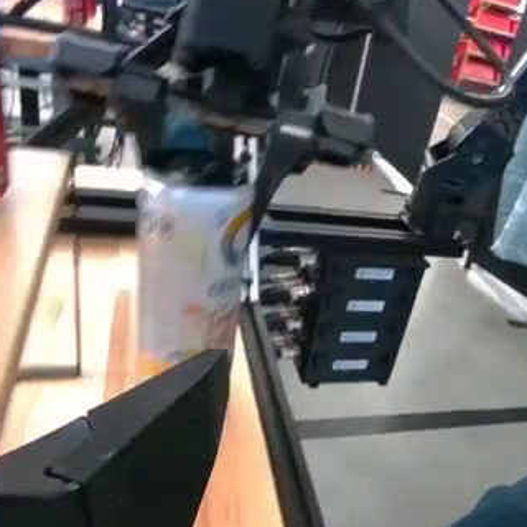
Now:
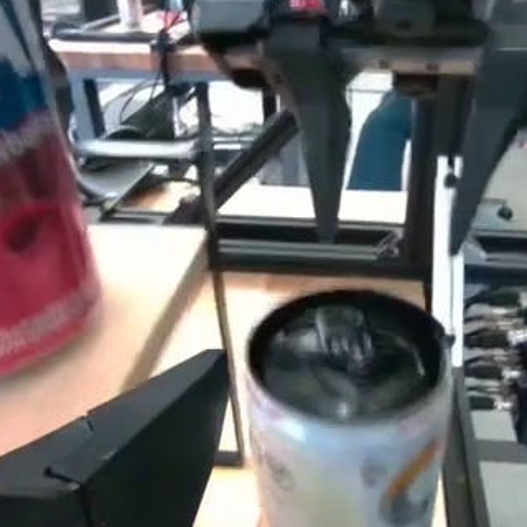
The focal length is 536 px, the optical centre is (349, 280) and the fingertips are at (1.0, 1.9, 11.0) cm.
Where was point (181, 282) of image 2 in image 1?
[58, 193]
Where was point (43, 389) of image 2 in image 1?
out of view
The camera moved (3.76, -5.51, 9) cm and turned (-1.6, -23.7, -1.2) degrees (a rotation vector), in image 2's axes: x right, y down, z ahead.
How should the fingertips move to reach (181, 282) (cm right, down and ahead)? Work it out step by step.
In image 1: (58, 193)
Lens distortion: small
Corrected for the turn = (58, 193) rotated by (1.6, 23.7, 1.2) degrees = (305, 185)
Shift in x = 305 - 181 = 124 px
Pixels from centre = 305 - 349 = -44 px
Depth = (focal length * move right - pixels from centre * move ahead) / shift = (536 * 3.76 - (-44) * 9) / 124 = (2015.36 - (-396)) / 124 = 2411.36 / 124 = 19.4 cm
Right of the camera = (x - centre x) * depth / focal length = (181 - 349) * 19.4 / 536 = -6.1 cm
Down from the camera = (y - centre y) * depth / focal length = (282 - 280) * 19.4 / 536 = 0.1 cm
Offset = (right, down, depth) - fingertips = (-6.1, 0.1, 19.4) - (1.0, 1.9, 11.0) = (-7.1, -1.8, 8.4) cm
Is that point where the fingertips would close? no
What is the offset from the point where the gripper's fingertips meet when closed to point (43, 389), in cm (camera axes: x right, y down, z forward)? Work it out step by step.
In image 1: out of view, so can't triangulate
Depth by eye ~ 14.0 cm
Right of the camera = (x - centre x) * depth / focal length = (43 - 349) * 14.0 / 536 = -8.0 cm
Down from the camera = (y - centre y) * depth / focal length = (389 - 280) * 14.0 / 536 = 2.8 cm
Offset = (right, down, depth) - fingertips = (-8.0, 2.8, 14.0) - (1.0, 1.9, 11.0) = (-9.0, 0.9, 3.0) cm
Is that point where the fingertips would close? no
